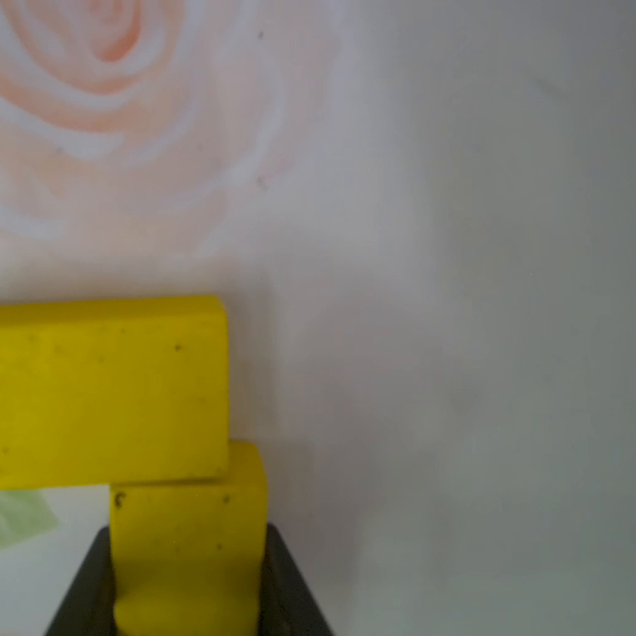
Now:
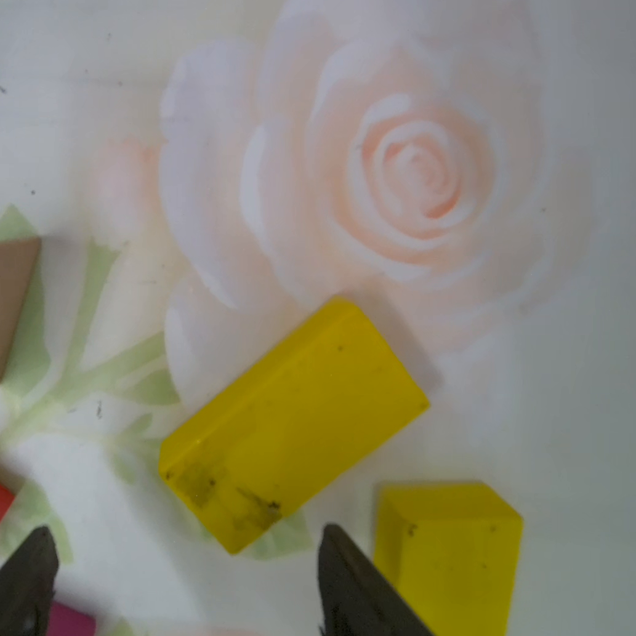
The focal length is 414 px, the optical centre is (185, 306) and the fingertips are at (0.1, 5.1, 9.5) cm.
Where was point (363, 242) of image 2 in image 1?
[22, 107]
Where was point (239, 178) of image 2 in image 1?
out of view
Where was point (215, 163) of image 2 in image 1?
out of view
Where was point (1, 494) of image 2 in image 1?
out of view
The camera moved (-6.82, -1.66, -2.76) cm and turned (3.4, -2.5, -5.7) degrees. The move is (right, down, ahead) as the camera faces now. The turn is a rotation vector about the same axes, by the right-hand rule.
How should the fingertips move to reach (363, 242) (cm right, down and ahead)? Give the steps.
Match in image 1: (22, 107)
Lens distortion: small
Without the rotation = (22, 107) rotated by (-3.4, 2.5, 5.7) degrees = (65, 126)
Parallax in x = 65 - 363 = -298 px
Pixels from centre = 65 - 185 = -120 px
Depth = (focal length * move right - pixels from centre * move ahead) / parallax = (414 * (-6.82) - (-120) * (-2.76)) / (-298) = (-2823.48 - 331.2) / (-298) = -3154.68 / (-298) = 10.6 cm
Right of the camera = (x - centre x) * depth / focal length = (363 - 185) * 10.6 / 414 = 4.6 cm
Down from the camera = (y - centre y) * depth / focal length = (242 - 306) * 10.6 / 414 = -1.6 cm
From the fingertips = (right, down, depth) - fingertips = (4.6, -1.6, 10.6) - (0.1, 5.1, 9.5) = (4.5, -6.7, 1.1) cm
Would closing now pinch that exact spot? no
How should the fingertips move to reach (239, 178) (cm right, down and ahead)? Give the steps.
Match in image 1: out of view, so can't triangulate
Depth ~ 10.4 cm
Right of the camera ~ 1.4 cm
Down from the camera ~ -3.0 cm
From the fingertips = (right, down, depth) - fingertips = (1.4, -3.0, 10.4) - (0.1, 5.1, 9.5) = (1.3, -8.1, 0.9) cm
Would closing now pinch that exact spot? no
